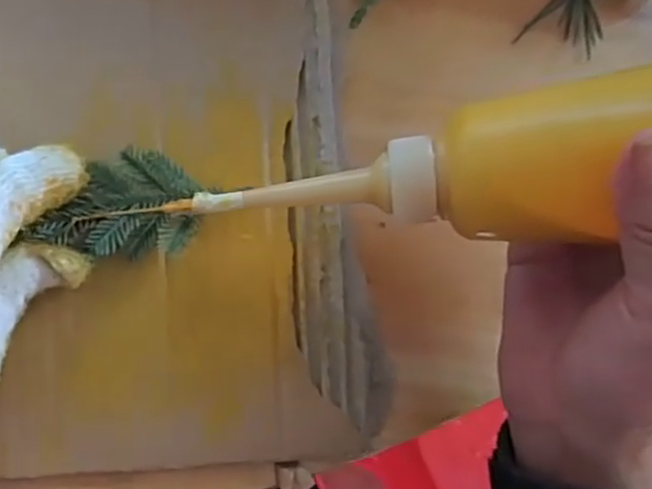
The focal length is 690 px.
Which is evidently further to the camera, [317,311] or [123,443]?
[317,311]

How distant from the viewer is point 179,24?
287 mm

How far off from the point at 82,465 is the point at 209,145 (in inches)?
5.37

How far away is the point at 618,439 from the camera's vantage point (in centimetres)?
24.3

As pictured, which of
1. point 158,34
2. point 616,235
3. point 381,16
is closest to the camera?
point 616,235

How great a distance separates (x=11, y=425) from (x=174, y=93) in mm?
147

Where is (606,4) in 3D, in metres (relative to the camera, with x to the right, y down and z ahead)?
(0.128, -0.114, 0.370)

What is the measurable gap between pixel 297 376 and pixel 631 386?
0.11 metres

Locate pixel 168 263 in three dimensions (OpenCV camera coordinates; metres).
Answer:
(-0.064, 0.007, 0.271)

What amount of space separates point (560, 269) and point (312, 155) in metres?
0.10

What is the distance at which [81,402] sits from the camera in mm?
251

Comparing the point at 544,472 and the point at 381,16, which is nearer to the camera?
the point at 544,472

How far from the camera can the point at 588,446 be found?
0.822 ft

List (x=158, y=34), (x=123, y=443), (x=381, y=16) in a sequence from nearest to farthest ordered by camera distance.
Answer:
(x=123, y=443)
(x=158, y=34)
(x=381, y=16)

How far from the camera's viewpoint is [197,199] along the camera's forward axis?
0.843 ft

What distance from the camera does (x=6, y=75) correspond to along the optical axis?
26.4cm

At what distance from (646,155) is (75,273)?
18.1cm

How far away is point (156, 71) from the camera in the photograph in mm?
282

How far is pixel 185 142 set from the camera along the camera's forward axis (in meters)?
0.28

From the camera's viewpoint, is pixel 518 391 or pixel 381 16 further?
pixel 381 16

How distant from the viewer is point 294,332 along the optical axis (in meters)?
0.28

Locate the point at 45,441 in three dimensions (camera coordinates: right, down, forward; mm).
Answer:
(-106, 75, 245)

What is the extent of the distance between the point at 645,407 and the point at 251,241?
0.14 metres
